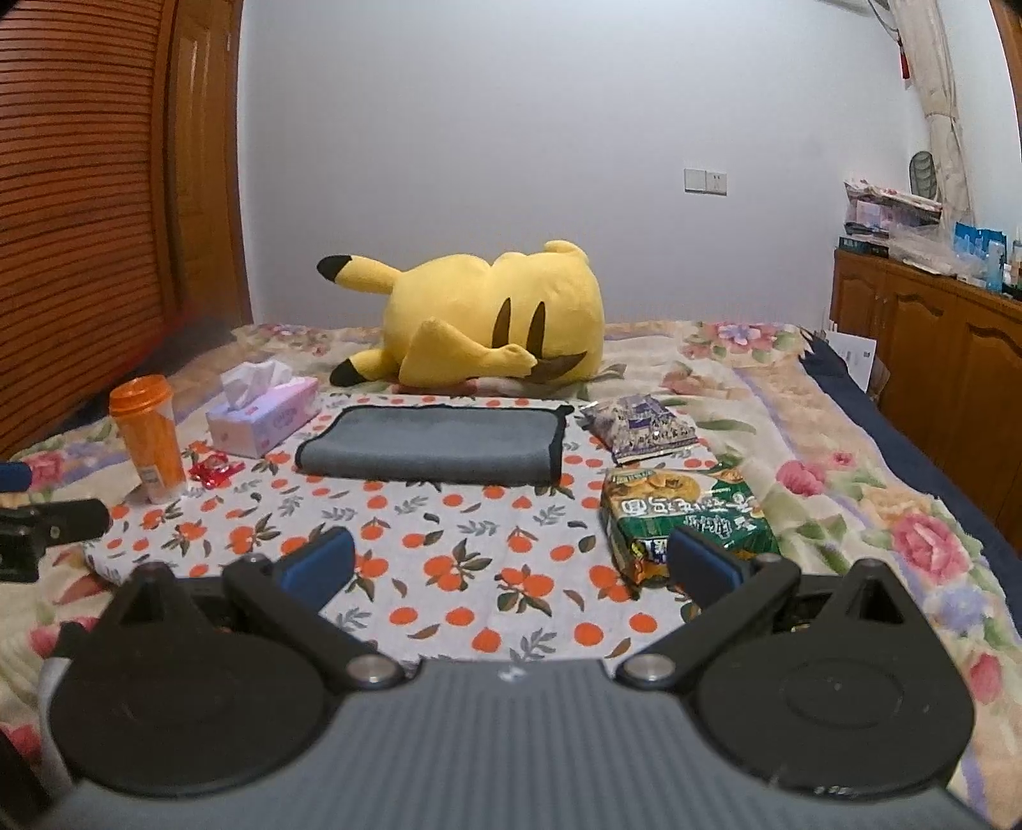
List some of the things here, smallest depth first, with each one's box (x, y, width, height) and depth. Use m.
1. green snack bag: [601, 464, 178, 122], 0.385 m
2. orange cup: [109, 375, 78, 129], 0.393 m
3. red candy wrapper: [189, 452, 56, 37], 0.497 m
4. pink tissue box: [206, 377, 113, 81], 0.531 m
5. gray folded cloth: [296, 404, 278, 83], 0.560 m
6. yellow Pikachu plush toy: [317, 241, 287, 148], 0.766 m
7. white light switch: [706, 172, 21, 23], 1.553 m
8. white light switch: [684, 169, 23, 24], 1.566 m
9. wooden cabinet: [167, 0, 85, 326], 1.617 m

